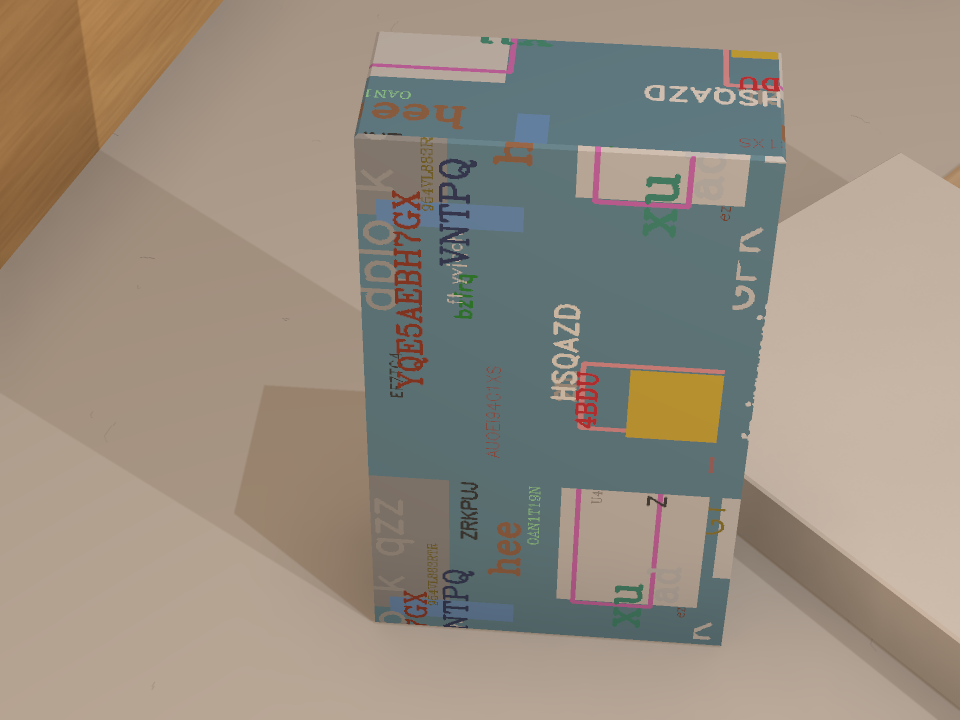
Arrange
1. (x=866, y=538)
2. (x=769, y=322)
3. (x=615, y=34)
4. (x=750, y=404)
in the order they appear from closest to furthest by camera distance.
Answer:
(x=750, y=404) → (x=866, y=538) → (x=769, y=322) → (x=615, y=34)

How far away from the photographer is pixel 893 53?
74.9cm

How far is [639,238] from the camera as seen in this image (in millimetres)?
451

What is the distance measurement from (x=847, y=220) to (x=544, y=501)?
0.180m

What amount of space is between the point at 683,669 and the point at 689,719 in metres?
0.016

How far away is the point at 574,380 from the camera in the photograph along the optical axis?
0.482 meters

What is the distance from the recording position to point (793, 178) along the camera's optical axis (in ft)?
2.276

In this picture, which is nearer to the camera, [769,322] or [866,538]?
[866,538]

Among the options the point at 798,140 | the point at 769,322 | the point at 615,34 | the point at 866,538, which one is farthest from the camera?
the point at 615,34

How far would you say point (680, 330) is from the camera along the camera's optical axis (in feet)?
1.537

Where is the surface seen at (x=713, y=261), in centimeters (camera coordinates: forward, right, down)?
(45.4, 5.2, -2.2)

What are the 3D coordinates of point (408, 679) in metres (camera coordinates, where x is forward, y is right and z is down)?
(0.535, -0.019, 0.084)

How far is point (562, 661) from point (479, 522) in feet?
0.161

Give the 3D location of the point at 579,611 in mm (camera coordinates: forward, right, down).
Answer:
(538, 26, 66)

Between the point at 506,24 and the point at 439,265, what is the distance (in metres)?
0.318

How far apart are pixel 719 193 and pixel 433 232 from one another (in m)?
0.064

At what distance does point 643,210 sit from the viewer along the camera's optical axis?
1.463 feet

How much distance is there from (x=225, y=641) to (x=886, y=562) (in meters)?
0.176

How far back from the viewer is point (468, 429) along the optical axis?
1.627 feet

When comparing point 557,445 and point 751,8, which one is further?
point 751,8

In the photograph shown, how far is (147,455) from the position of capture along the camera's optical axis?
0.595 meters

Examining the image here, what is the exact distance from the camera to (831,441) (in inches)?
22.33

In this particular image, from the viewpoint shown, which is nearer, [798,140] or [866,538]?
[866,538]
